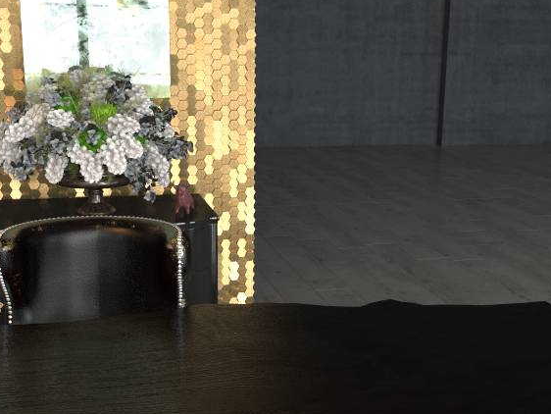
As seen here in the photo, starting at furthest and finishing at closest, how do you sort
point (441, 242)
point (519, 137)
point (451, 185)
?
point (519, 137), point (451, 185), point (441, 242)

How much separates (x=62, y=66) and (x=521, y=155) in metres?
8.25

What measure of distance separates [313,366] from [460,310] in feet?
1.79

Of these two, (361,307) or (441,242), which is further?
(441,242)

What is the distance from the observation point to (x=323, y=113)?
11.9 meters

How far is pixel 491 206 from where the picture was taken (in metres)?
8.10

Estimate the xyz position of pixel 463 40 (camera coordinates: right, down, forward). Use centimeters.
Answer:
(257, -227, 1198)

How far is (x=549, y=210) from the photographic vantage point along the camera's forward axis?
7959 millimetres

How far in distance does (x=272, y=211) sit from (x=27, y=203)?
361cm

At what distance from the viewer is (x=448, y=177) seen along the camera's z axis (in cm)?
967

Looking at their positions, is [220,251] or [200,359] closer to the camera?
[200,359]

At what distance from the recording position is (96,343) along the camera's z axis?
1.93 m

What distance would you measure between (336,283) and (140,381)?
3937 millimetres

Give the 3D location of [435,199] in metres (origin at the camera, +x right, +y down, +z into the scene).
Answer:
(1.55, -0.07, 8.39)

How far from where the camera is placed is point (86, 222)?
2360 mm

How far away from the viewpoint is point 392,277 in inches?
226

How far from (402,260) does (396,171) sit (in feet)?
13.0

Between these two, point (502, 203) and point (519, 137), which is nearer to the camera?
point (502, 203)

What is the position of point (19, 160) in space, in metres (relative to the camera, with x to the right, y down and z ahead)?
(-1.12, -0.20, 3.86)

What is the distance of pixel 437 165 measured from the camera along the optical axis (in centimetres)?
1049

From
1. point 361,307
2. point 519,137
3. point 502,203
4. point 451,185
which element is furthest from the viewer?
point 519,137

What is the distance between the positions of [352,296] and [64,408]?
3824 mm

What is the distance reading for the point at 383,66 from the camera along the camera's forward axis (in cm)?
1195
